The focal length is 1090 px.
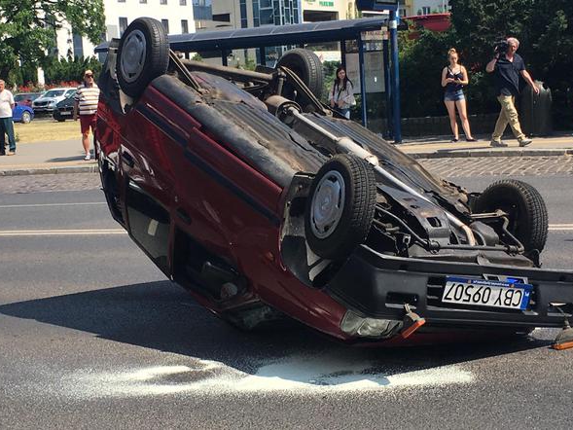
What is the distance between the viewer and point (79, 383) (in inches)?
233

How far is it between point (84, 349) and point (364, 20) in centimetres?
1534

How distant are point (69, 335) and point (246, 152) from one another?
1930 mm

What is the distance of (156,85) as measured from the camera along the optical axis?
22.9 ft

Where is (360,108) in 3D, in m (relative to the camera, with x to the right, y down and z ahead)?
(1.52, -2.19, 22.51)

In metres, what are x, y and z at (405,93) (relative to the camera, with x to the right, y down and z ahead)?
(2.58, -2.63, 23.82)

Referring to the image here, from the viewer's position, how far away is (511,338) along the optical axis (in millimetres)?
6449

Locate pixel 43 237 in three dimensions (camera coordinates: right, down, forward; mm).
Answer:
(-2604, 245, 11589)

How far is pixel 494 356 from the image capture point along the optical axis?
6.10m

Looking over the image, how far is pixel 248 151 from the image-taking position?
609 cm

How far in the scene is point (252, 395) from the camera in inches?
219

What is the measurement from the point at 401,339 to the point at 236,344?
1247 millimetres

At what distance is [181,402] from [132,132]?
2.20 metres

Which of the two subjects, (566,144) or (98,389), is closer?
(98,389)

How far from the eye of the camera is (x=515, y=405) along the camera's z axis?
5.24 metres

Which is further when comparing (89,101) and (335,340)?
(89,101)

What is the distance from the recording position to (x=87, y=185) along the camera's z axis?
18.0m

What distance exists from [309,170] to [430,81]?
59.3 ft

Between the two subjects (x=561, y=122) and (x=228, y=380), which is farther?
(x=561, y=122)

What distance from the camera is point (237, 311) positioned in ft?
20.9

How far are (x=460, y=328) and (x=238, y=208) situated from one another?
1.37 meters

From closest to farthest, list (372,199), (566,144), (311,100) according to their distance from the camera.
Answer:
(372,199), (311,100), (566,144)

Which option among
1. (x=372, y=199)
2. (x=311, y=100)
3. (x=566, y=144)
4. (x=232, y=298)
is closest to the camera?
(x=372, y=199)
